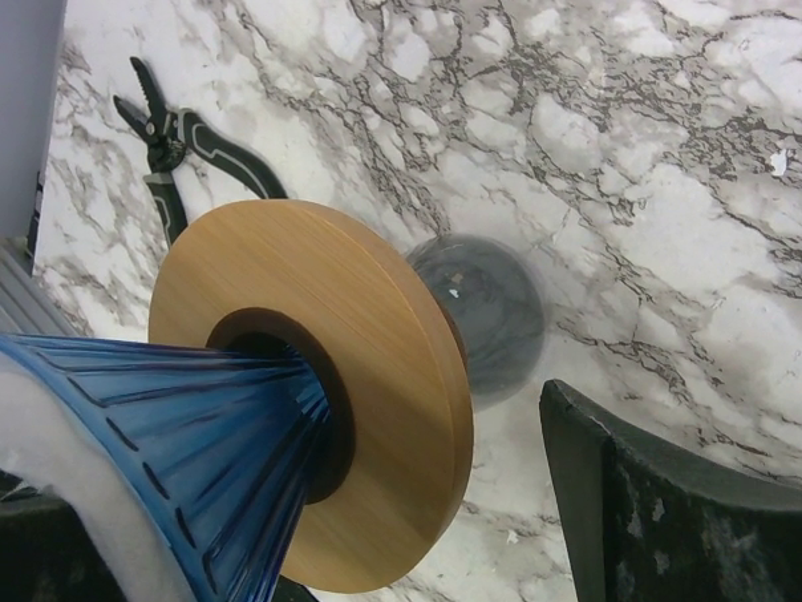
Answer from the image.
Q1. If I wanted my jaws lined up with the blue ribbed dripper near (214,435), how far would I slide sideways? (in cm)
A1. 3.8 cm left

